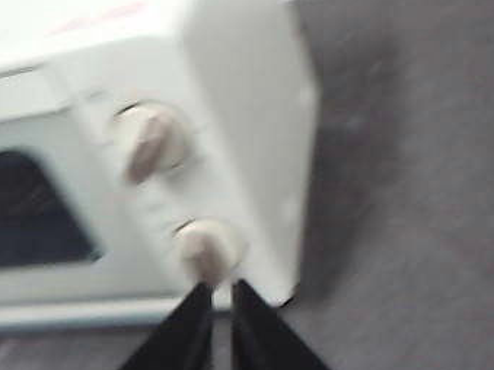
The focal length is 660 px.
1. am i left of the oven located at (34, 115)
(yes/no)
No
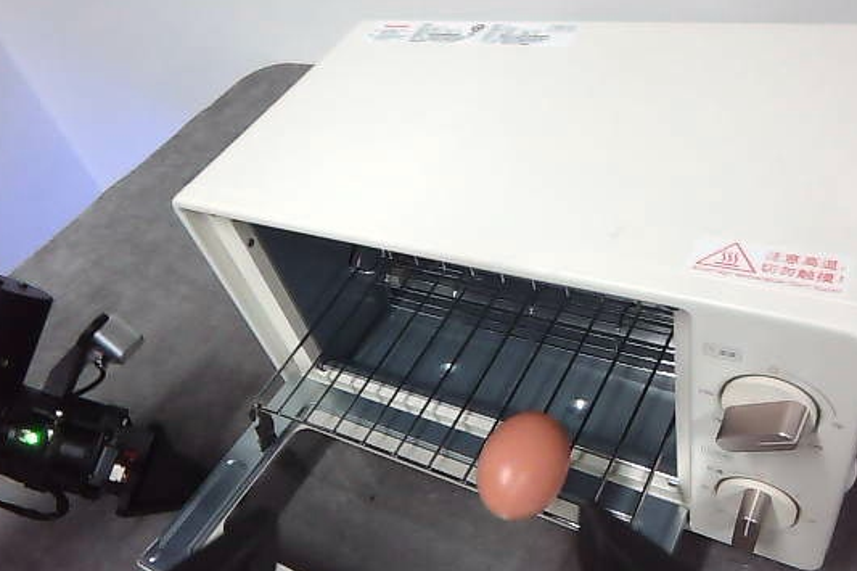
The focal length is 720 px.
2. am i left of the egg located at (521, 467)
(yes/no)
Yes
